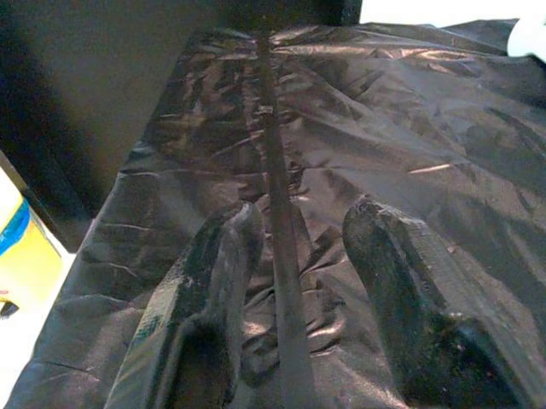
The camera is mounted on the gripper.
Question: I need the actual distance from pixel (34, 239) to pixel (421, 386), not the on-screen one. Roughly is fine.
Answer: 42 in

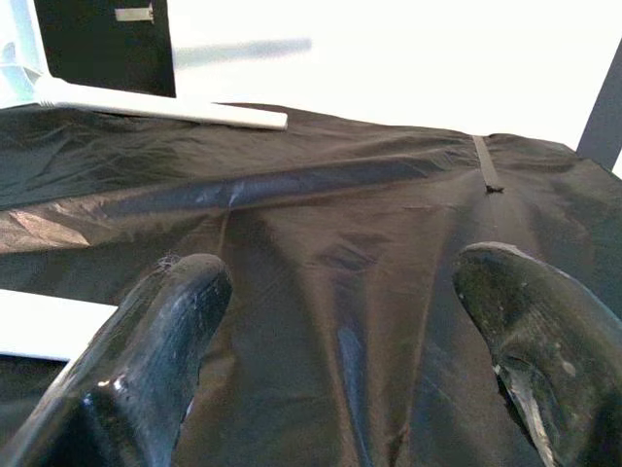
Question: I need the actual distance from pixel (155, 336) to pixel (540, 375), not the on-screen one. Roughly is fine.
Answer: 3 in

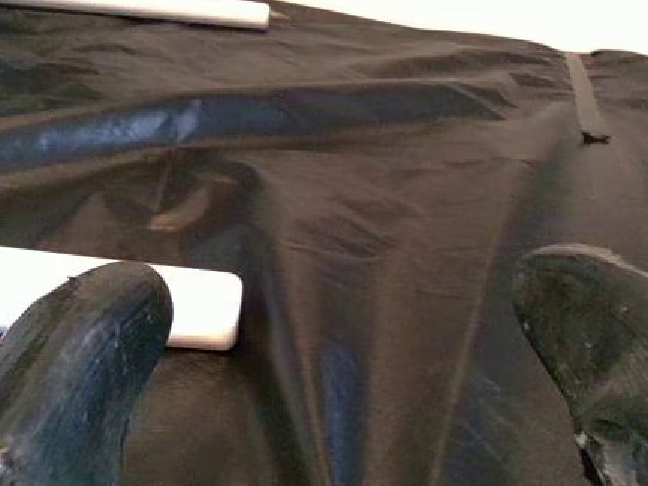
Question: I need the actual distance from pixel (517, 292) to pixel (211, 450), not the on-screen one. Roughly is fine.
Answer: 5 in

